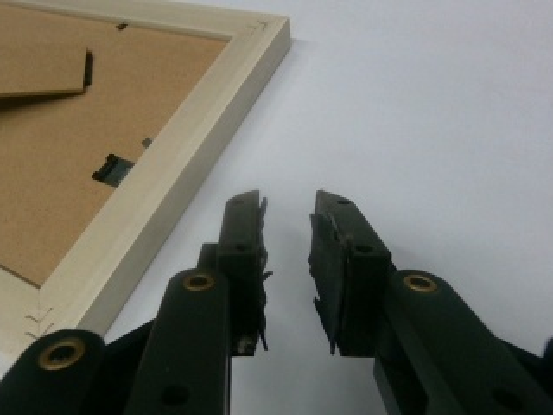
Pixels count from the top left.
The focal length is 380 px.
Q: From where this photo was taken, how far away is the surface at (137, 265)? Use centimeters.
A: Estimated at 14.3 cm.
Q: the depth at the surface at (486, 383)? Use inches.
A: I'd estimate 2.0 in.
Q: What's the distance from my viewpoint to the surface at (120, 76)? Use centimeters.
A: That's 19.8 cm.
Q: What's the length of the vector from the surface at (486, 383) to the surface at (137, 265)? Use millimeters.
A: Close to 124 mm.
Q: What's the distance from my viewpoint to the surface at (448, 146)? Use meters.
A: Around 0.174 m.
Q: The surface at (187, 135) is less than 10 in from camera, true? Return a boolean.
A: true
